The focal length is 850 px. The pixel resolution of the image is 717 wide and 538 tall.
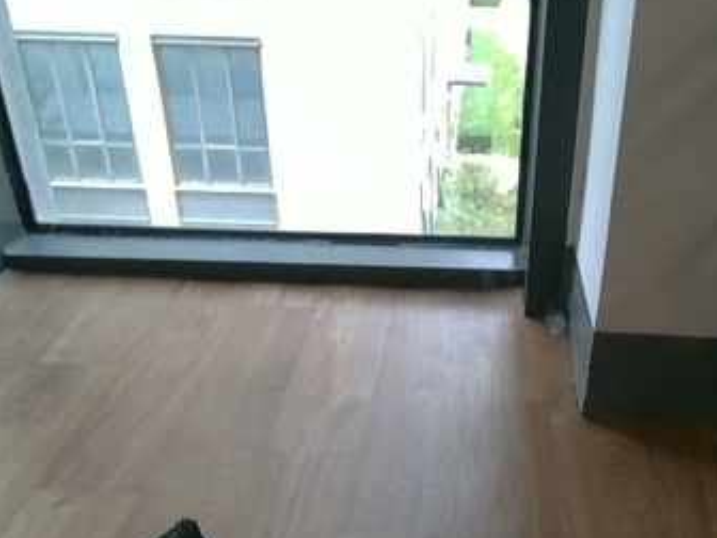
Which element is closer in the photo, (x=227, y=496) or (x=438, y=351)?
(x=227, y=496)

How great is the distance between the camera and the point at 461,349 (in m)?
1.135

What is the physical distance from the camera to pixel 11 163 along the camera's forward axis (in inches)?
57.36

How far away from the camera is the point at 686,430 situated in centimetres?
93.1

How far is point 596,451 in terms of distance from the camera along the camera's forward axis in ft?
2.975

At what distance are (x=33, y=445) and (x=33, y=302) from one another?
389mm

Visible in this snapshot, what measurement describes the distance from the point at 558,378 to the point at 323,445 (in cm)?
31.5

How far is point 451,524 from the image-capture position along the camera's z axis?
2.661ft

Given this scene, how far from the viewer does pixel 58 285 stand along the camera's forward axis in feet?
4.526

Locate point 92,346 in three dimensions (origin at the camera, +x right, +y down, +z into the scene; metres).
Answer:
(-0.352, 0.107, 1.191)

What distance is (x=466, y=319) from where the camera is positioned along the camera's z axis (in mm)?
1215

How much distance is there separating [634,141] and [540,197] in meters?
0.319

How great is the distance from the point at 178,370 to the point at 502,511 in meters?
0.486

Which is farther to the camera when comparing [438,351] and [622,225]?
[438,351]

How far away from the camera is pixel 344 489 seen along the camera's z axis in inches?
34.30

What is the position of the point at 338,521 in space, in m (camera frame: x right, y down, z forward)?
(-0.020, 0.249, 0.827)

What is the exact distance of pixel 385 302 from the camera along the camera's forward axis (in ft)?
4.183

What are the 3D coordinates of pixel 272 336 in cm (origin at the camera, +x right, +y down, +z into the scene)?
(-11.6, 9.4, 119.3)

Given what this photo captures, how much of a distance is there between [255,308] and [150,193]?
13.82 inches

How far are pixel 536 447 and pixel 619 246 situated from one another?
0.238 m
